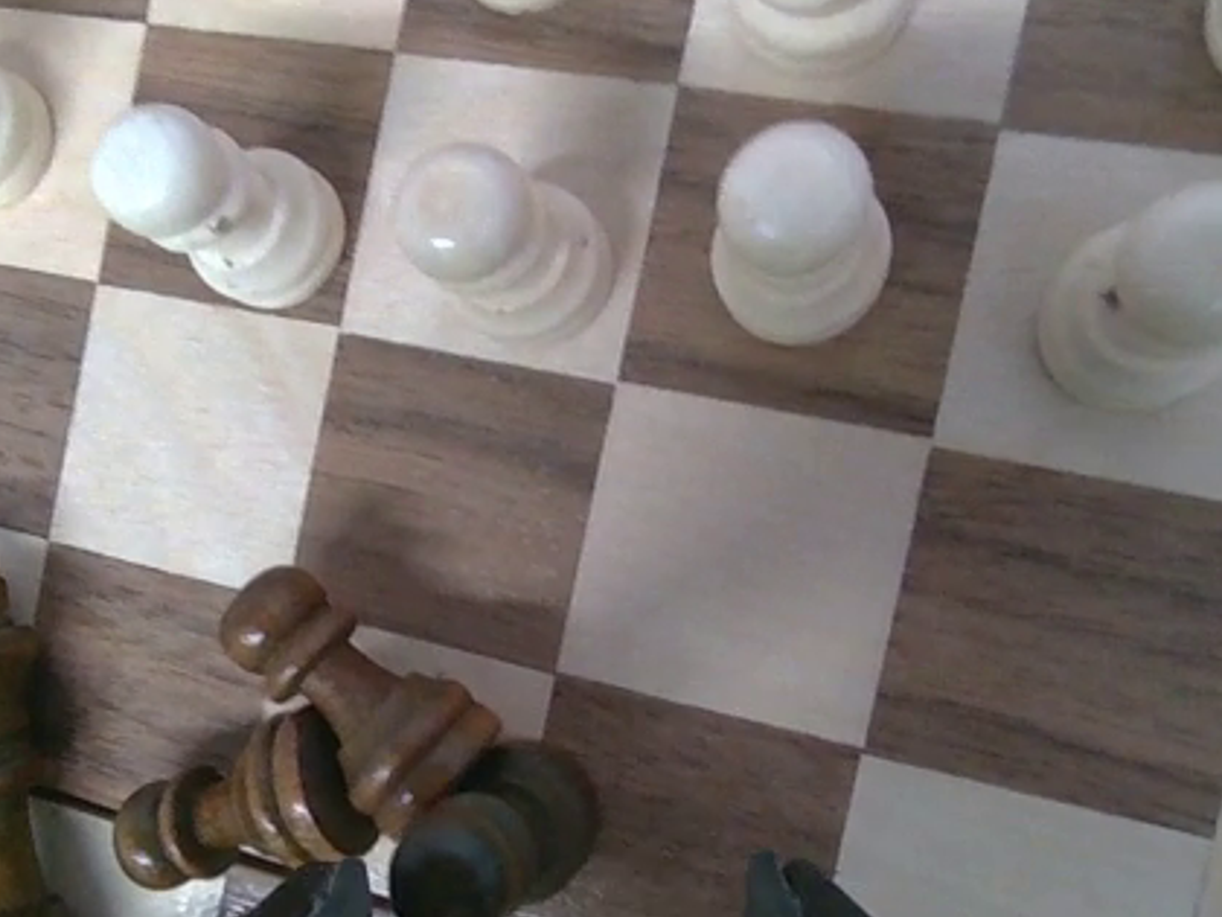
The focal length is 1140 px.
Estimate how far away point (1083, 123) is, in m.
0.103
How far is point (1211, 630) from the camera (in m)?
0.100
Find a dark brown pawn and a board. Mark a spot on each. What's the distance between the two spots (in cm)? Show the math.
Dark brown pawn: at (414, 732), depth ≈ 10.2 cm
Board: at (874, 609), depth ≈ 10.7 cm
Gap across the image ≈ 4.4 cm
Depth gap = 10.7 - 10.2 = 0.5 cm
Total distance = sqrt(gap across the image^2 + depth gap^2) = sqrt(4.4^2 + 0.5^2) = 4.4 cm
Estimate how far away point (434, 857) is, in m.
0.094
